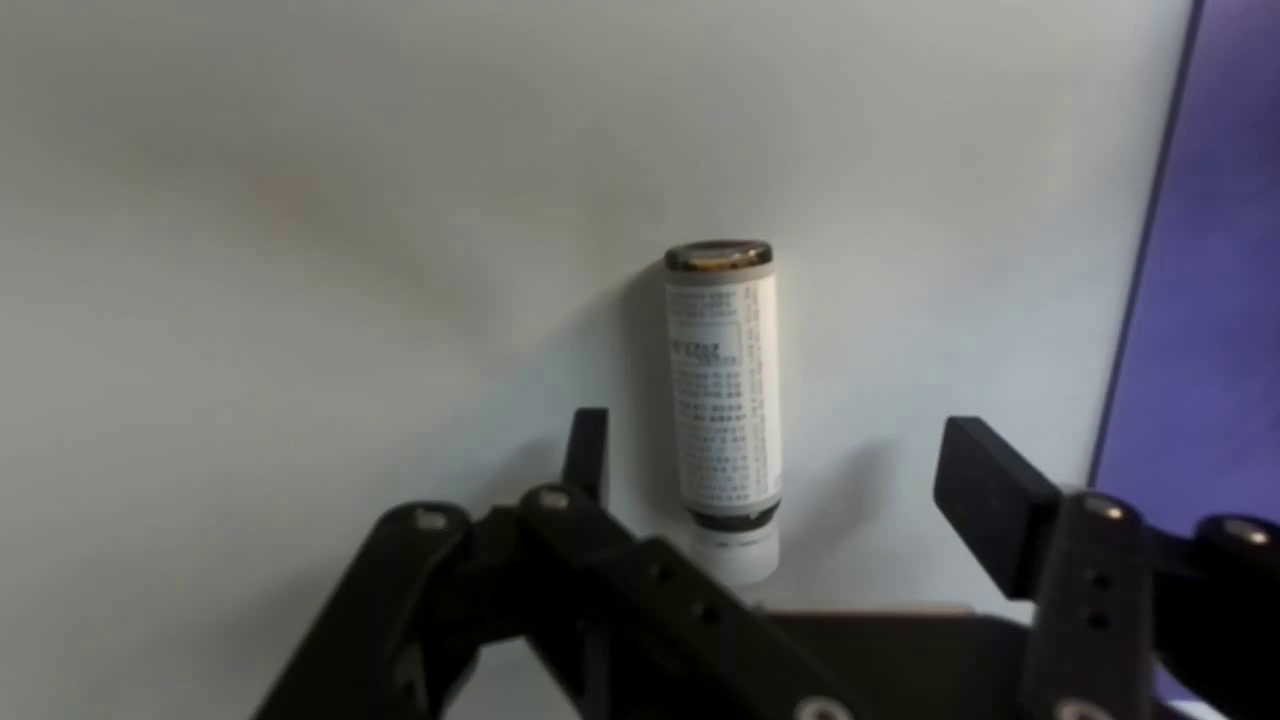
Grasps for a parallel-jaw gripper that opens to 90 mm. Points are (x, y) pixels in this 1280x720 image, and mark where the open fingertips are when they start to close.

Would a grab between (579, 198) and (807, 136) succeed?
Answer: No

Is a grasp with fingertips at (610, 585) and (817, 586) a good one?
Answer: No

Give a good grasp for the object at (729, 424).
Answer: [[623, 415], [818, 400]]

